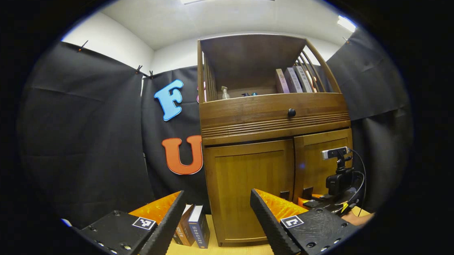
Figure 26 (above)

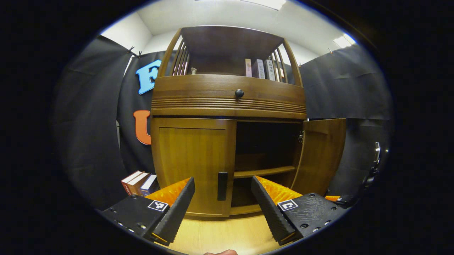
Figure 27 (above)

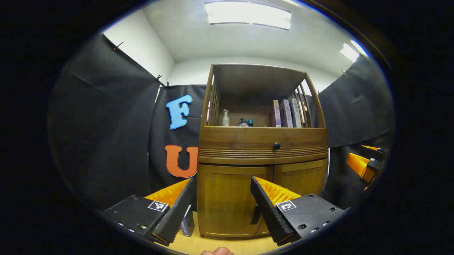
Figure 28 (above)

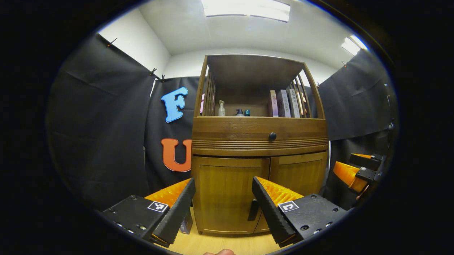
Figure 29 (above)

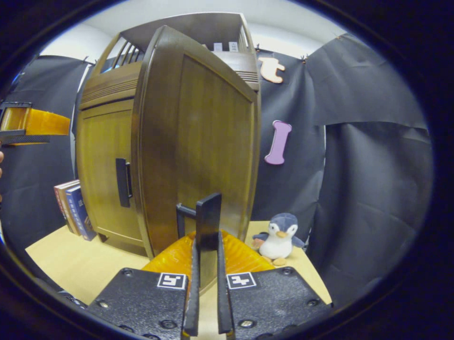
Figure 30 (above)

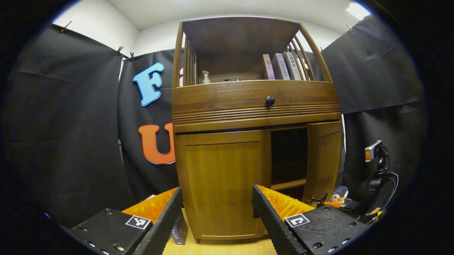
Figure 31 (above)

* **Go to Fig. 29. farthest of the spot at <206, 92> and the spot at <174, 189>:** the spot at <206, 92>
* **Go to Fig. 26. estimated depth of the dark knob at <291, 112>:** 33 centimeters
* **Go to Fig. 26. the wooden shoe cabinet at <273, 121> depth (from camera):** 34 centimeters
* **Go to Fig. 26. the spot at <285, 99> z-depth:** 35 centimeters
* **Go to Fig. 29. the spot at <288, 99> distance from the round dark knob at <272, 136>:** 45 centimeters
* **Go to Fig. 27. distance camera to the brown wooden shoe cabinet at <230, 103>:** 32 centimeters
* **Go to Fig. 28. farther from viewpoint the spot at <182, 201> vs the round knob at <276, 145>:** the round knob at <276, 145>
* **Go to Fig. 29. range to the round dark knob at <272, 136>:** 34 centimeters
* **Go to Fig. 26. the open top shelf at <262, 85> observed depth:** 76 centimeters
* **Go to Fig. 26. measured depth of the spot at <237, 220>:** 33 centimeters
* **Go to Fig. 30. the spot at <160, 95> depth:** 12 centimeters
